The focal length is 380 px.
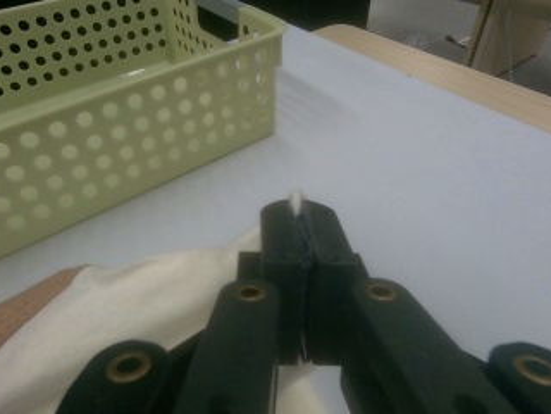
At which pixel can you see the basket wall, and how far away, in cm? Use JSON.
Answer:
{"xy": [69, 163], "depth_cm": 21.5}

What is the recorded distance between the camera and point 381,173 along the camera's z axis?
267 millimetres

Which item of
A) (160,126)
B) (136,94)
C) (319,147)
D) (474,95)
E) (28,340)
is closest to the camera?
(28,340)

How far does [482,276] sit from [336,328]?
15.9 centimetres

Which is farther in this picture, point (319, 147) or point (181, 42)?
point (181, 42)

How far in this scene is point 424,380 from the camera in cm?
5.0

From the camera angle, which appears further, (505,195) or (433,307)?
(505,195)

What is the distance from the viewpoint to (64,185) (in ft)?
0.72

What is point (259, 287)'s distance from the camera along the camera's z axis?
0.07m

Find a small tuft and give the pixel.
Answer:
(295, 202)

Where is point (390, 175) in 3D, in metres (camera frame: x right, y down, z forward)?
(0.080, -0.022, 0.266)

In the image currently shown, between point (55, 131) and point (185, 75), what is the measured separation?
0.264 ft

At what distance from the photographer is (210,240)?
229 mm

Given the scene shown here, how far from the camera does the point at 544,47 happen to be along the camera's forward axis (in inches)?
76.30

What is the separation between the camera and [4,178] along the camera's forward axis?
0.20m

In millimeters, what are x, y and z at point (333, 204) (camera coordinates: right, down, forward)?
(37, -2, 248)

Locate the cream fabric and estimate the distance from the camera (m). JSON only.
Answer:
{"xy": [155, 299], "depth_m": 0.198}

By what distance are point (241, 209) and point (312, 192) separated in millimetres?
50

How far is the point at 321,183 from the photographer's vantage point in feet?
0.86

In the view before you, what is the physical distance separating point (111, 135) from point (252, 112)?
0.10 m
